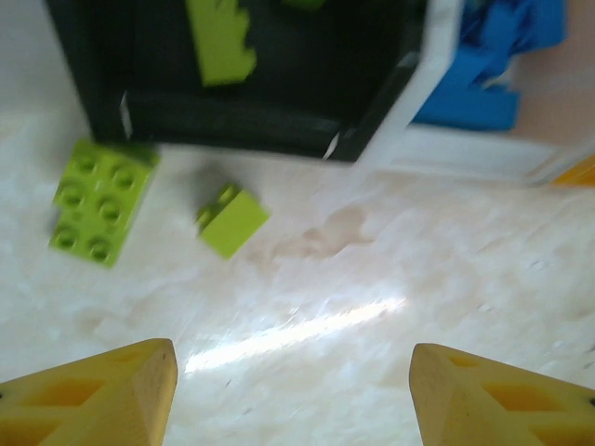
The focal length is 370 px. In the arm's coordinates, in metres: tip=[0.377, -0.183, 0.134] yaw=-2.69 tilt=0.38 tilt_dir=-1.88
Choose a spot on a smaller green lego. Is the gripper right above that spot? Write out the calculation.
Smaller green lego: at (233, 218)
Where the gripper would land: (237, 249)
Gap right in the image ≈ -0.006 m
Gap up in the image ≈ 0.023 m
Image right, in the arm's axes = (cos(yaw), sin(yaw)) = (cos(-2.69), sin(-2.69)) = (-0.900, -0.436)
Image up, in the arm's axes = (-sin(yaw), cos(yaw)) = (0.436, -0.900)
Move = gap right * image right + gap up * image up = -0.006 * (-0.900, -0.436) + 0.023 * (0.436, -0.900) = (0.015, -0.018) m
New position = tip + move = (0.377, -0.183) + (0.015, -0.018) = (0.392, -0.201) m
Distance to move = sqrt(0.015^2 + (-0.018)^2) = 0.023 m
Lined up (within 0.02 m)? 0.023 >= 0.02, so no
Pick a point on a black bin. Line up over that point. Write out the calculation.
Black bin: at (233, 125)
Where the gripper would land: (237, 249)
Gap right in the image ≈ -0.005 m
Gap up in the image ≈ 0.065 m
Image right, in the arm's axes = (cos(yaw), sin(yaw)) = (cos(-2.69), sin(-2.69)) = (-0.900, -0.436)
Image up, in the arm's axes = (-sin(yaw), cos(yaw)) = (0.436, -0.900)
Move = gap right * image right + gap up * image up = -0.005 * (-0.900, -0.436) + 0.065 * (0.436, -0.900) = (0.033, -0.056) m
New position = tip + move = (0.377, -0.183) + (0.033, -0.056) = (0.410, -0.239) m
Distance to move = sqrt(0.033^2 + (-0.056)^2) = 0.065 m
Lined up before moving (within 0.02 m)? 0.065 >= 0.02, so no
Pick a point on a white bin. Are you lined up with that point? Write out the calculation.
White bin: at (465, 150)
Where the gripper would land: (237, 249)
Gap right in the image ≈ 0.110 m
Gap up in the image ≈ 0.055 m
Image right, in the arm's axes = (cos(yaw), sin(yaw)) = (cos(-2.69), sin(-2.69)) = (-0.900, -0.436)
Image up, in the arm's axes = (-sin(yaw), cos(yaw)) = (0.436, -0.900)
Move = gap right * image right + gap up * image up = 0.110 * (-0.900, -0.436) + 0.055 * (0.436, -0.900) = (-0.075, -0.097) m
New position = tip + move = (0.377, -0.183) + (-0.075, -0.097) = (0.302, -0.280) m
Distance to move = sqrt((-0.075)^2 + (-0.097)^2) = 0.123 m
Lined up (within 0.02 m)? 0.123 >= 0.02, so no
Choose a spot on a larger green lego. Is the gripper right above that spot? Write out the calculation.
Larger green lego: at (98, 199)
Where the gripper would land: (237, 249)
Gap right in the image ≈ -0.063 m
Gap up in the image ≈ 0.034 m
Image right, in the arm's axes = (cos(yaw), sin(yaw)) = (cos(-2.69), sin(-2.69)) = (-0.900, -0.436)
Image up, in the arm's axes = (-sin(yaw), cos(yaw)) = (0.436, -0.900)
Move = gap right * image right + gap up * image up = -0.063 * (-0.900, -0.436) + 0.034 * (0.436, -0.900) = (0.072, -0.003) m
New position = tip + move = (0.377, -0.183) + (0.072, -0.003) = (0.449, -0.186) m
Distance to move = sqrt(0.072^2 + (-0.003)^2) = 0.072 m
Lined up (within 0.02 m)? 0.072 >= 0.02, so no
